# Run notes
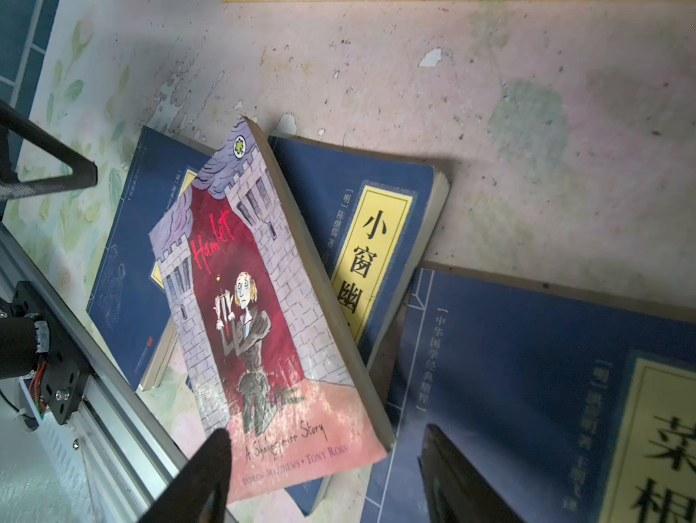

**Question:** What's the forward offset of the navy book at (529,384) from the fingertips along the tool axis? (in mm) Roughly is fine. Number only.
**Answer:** 30

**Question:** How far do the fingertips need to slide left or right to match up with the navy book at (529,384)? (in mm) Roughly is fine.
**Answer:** 91 to the right

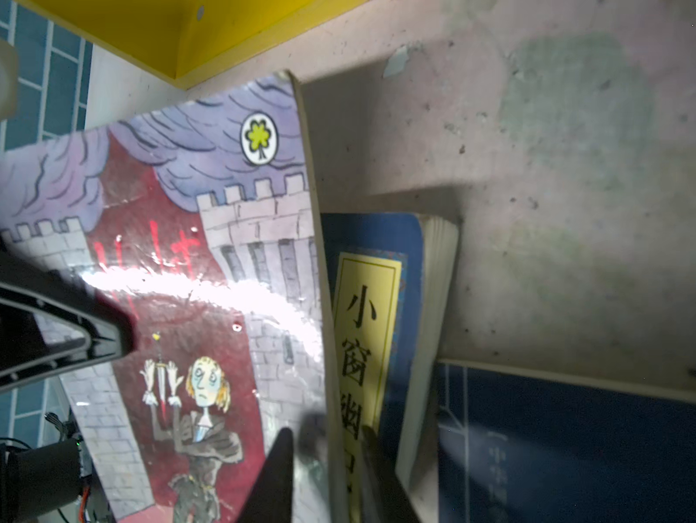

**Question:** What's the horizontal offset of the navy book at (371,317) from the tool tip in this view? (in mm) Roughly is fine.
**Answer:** 19 to the right

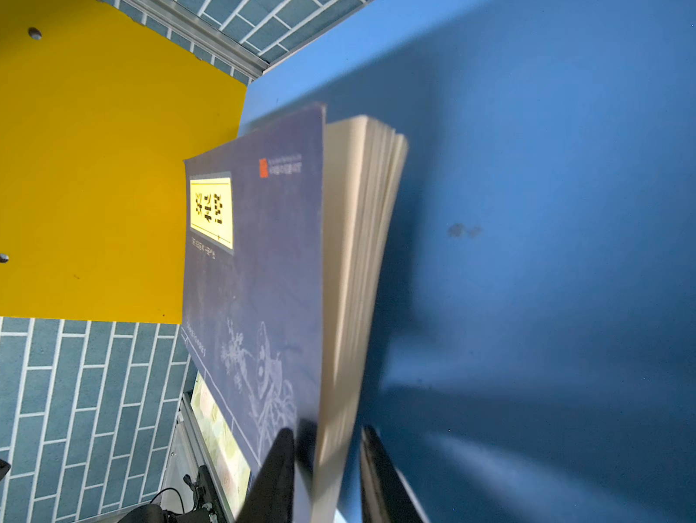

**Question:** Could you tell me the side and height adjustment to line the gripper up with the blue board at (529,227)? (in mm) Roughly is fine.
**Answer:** 54 to the right, 64 up

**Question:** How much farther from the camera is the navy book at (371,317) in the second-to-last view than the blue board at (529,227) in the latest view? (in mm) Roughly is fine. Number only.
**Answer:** 29

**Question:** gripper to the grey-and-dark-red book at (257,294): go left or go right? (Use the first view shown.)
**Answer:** left

